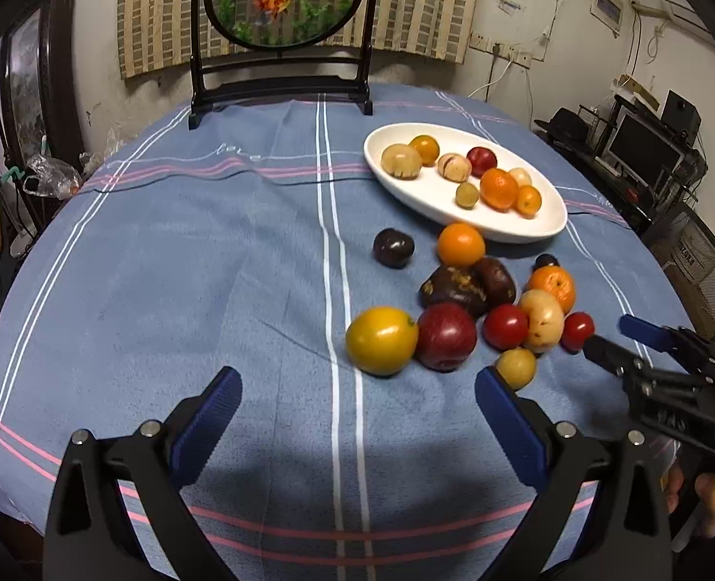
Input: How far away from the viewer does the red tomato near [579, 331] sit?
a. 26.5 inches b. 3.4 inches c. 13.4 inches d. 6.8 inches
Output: d
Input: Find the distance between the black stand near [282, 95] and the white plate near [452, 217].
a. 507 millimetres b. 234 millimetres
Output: a
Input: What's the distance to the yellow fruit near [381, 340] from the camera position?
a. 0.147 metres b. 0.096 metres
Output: a
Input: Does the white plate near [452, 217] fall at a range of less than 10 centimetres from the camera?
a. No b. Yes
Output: a
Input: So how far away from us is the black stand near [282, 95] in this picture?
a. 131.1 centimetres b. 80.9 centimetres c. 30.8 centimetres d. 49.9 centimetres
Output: d
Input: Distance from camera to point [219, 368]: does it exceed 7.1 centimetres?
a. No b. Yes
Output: b
